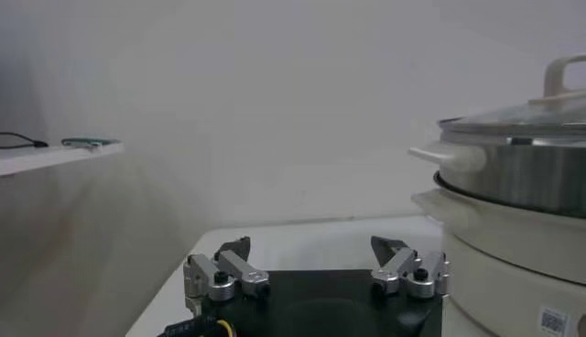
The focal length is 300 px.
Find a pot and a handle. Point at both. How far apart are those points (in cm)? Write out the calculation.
Pot: at (507, 152), depth ~ 26.2 cm
Handle: at (462, 158), depth ~ 28.5 cm
Offset in the image plane ~ 2.7 cm
Depth offset = 28.5 - 26.2 = 2.3 cm
Straight-line distance = sqrt(offset in the image plane**2 + depth offset**2) = sqrt(2.7**2 + 2.3**2) = 3.5 cm
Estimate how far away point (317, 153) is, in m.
0.66
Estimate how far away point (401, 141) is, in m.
0.65
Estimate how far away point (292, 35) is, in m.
0.61
